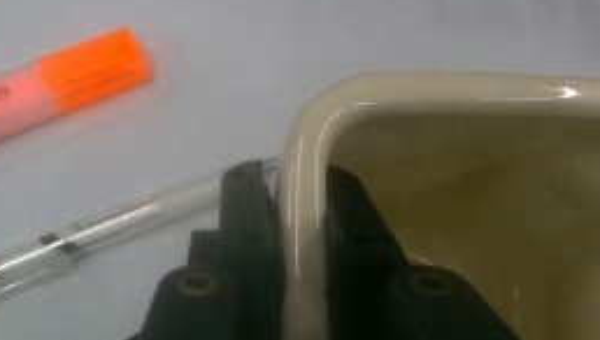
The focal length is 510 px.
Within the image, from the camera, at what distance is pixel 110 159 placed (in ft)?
0.629

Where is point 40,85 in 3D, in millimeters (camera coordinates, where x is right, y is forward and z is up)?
(-100, 183, 33)

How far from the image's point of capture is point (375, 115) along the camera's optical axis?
0.267 ft

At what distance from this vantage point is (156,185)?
0.628ft

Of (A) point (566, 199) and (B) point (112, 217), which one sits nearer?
(A) point (566, 199)

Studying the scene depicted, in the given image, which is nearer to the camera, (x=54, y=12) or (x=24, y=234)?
(x=24, y=234)

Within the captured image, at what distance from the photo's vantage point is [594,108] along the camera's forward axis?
0.088 metres

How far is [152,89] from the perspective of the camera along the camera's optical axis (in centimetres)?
20.7

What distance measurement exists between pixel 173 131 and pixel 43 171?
5.3 centimetres

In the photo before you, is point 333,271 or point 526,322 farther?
point 526,322

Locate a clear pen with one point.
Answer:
[59,245]

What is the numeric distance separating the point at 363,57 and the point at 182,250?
4.66 inches

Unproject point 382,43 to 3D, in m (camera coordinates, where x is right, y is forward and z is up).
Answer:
(0.037, 0.236, 0.058)

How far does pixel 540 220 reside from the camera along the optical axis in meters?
0.131

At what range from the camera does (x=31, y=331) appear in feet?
0.534

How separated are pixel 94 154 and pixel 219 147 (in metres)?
0.050

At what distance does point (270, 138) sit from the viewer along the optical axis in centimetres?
20.7

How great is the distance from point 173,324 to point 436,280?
37mm
